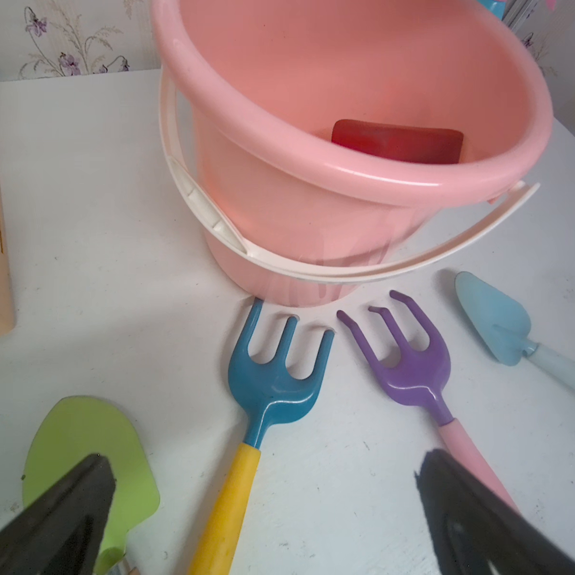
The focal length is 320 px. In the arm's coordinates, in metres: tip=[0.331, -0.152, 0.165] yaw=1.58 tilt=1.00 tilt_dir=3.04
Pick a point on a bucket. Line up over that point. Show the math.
Bucket: at (287, 213)
Where the gripper would land: (230, 474)
Gap right in the image ≈ 0.014 m
Gap up in the image ≈ 0.111 m
Image right, in the arm's axes = (cos(yaw), sin(yaw)) = (cos(1.58), sin(1.58)) = (-0.009, 1.000)
Image up, in the arm's axes = (-sin(yaw), cos(yaw)) = (-1.000, -0.009)
Move = gap right × image right + gap up × image up = 0.014 × (-0.009, 1.000) + 0.111 × (-1.000, -0.009) = (-0.111, 0.013) m
New position = tip + move = (0.331, -0.152) + (-0.111, 0.013) = (0.220, -0.139) m
Distance to move = √((-0.111)² + 0.013²) = 0.112 m
Lined up already (within 0.02 m)? 0.112 ≥ 0.02, so no
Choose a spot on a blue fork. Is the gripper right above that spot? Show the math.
Blue fork: at (276, 384)
Where the gripper would land: (230, 474)
Gap right in the image ≈ 0.031 m
Gap up in the image ≈ 0.056 m
Image right, in the arm's axes = (cos(yaw), sin(yaw)) = (cos(1.58), sin(1.58)) = (-0.009, 1.000)
Image up, in the arm's axes = (-sin(yaw), cos(yaw)) = (-1.000, -0.009)
Move = gap right × image right + gap up × image up = 0.031 × (-0.009, 1.000) + 0.056 × (-1.000, -0.009) = (-0.056, 0.030) m
New position = tip + move = (0.331, -0.152) + (-0.056, 0.030) = (0.275, -0.122) m
Distance to move = √((-0.056)² + 0.030²) = 0.064 m
Lined up (within 0.02 m)? 0.064 ≥ 0.02, so no
